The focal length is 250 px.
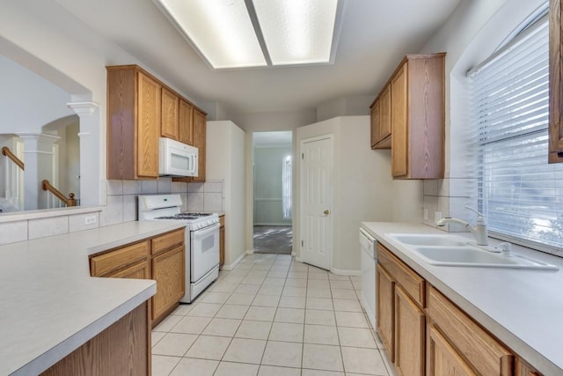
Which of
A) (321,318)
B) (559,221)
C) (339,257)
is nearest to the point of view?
(559,221)

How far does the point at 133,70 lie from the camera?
7.52 ft

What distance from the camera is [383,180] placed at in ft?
11.2

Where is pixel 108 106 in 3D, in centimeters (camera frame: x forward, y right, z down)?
(232, -160, -75)

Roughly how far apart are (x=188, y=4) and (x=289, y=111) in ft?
9.31

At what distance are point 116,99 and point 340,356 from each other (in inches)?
113

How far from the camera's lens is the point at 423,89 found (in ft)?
6.79

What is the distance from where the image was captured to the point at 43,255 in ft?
4.23

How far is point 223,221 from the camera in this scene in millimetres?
3650

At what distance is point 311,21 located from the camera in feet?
6.36

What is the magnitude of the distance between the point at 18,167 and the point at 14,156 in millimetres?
164

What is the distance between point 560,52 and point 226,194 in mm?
3398

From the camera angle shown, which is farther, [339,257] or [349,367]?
[339,257]

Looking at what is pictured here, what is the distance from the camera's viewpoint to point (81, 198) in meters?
2.25

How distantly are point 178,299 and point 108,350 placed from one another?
1.87 meters

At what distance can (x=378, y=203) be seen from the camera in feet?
11.3

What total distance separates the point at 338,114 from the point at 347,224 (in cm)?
168

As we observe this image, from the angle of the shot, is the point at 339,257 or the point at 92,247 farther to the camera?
the point at 339,257

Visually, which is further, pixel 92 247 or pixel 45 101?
pixel 45 101

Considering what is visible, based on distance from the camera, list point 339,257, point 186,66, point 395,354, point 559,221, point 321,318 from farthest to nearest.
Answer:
1. point 339,257
2. point 186,66
3. point 321,318
4. point 395,354
5. point 559,221

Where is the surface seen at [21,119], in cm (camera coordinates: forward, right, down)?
(318, -330, -87)

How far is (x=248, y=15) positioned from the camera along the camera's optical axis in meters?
1.84

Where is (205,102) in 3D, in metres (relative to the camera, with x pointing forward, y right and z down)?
(4.06, -1.23, -1.38)
